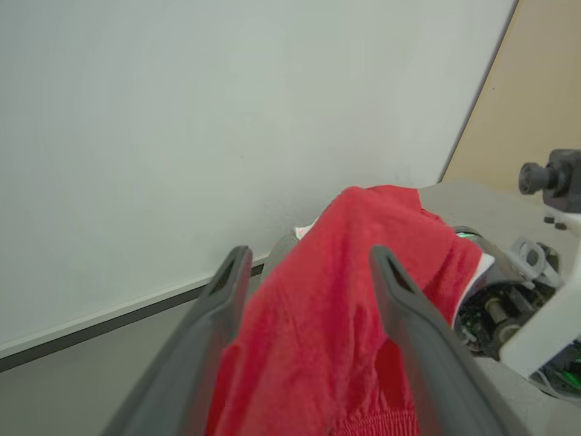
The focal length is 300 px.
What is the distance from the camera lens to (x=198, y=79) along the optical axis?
59.4 centimetres

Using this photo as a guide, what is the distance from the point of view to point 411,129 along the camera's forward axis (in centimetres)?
122.8

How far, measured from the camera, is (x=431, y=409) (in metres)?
0.06

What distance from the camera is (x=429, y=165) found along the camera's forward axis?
151.8 centimetres

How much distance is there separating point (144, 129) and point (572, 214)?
0.62 m

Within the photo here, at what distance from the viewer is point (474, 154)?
1.48 metres

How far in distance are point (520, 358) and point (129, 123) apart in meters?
0.63

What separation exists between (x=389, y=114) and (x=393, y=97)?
5.9cm

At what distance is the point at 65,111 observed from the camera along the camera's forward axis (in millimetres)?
480

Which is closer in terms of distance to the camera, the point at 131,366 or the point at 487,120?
the point at 131,366

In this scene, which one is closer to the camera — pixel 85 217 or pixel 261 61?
pixel 85 217

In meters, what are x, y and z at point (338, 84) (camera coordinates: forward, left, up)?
(0.844, -0.138, 0.380)

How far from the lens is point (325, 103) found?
84.4 cm

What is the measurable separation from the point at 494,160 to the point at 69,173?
167.8 centimetres

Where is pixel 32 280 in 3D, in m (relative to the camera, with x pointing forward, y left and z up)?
(0.551, 0.487, -0.117)

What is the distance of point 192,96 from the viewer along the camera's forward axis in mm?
601

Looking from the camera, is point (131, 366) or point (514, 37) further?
point (514, 37)
